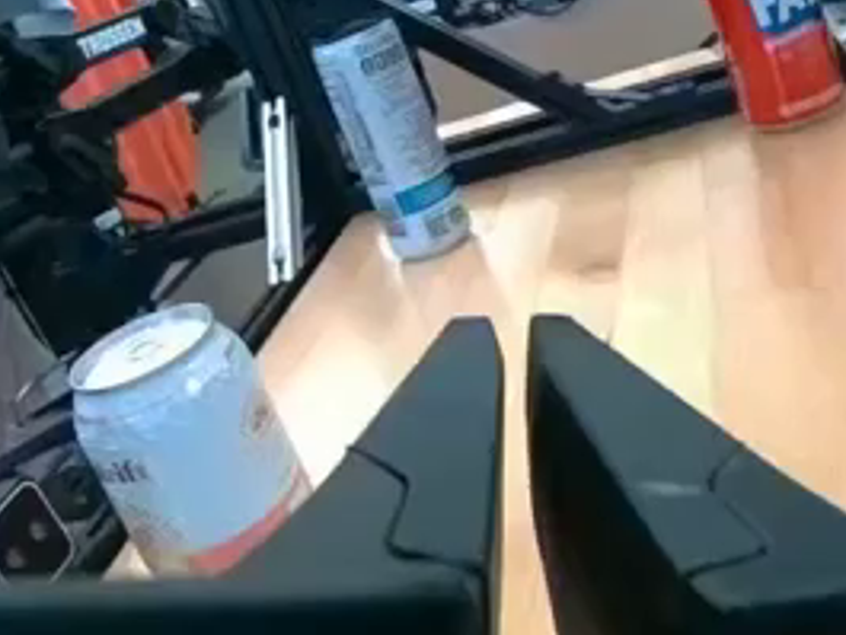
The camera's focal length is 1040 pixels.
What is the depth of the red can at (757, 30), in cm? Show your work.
True size ~ 5.8 cm
Endpoints: (723, 41), (821, 10)
Size in the image = sqrt((821 - 723)**2 + (41 - 10)**2) = 103 px
Depth = focal length * true size / size in the image = 1040 * 5.8 / 103 = 58.6 cm
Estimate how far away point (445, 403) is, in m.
0.082
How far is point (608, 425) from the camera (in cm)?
8.0
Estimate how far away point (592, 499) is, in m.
0.082
